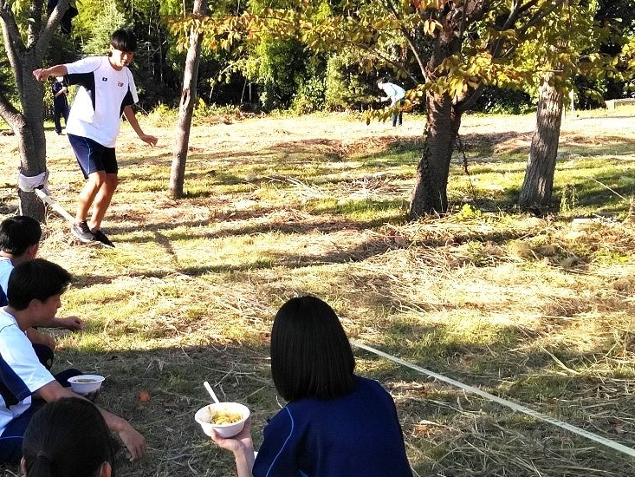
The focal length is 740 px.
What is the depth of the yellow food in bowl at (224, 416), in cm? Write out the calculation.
Opposite edges: (208, 416), (243, 417)
True size: about 14.3 cm
Apparent size = sqrt((243 - 208)^2 + (417 - 416)^2) = 35 px
Depth = focal length * true size / apparent size = 740 * 14.3 / 35 = 302.3 cm
